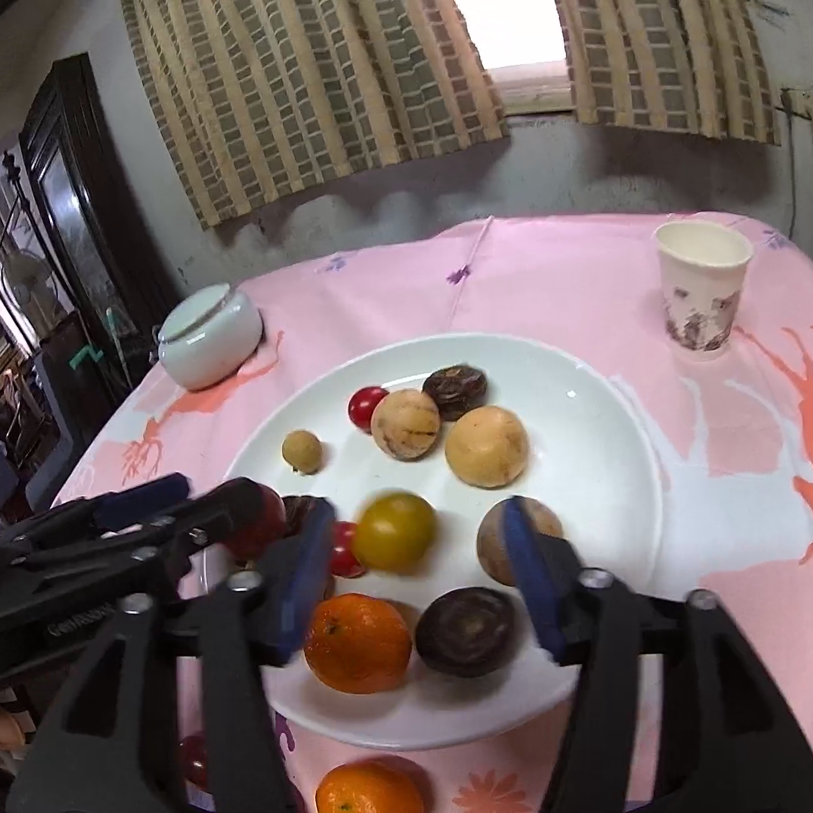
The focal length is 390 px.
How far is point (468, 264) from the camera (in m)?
0.386
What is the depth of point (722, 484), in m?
0.156
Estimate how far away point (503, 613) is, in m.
0.135
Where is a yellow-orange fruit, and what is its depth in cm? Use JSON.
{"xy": [395, 532], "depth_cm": 16.2}
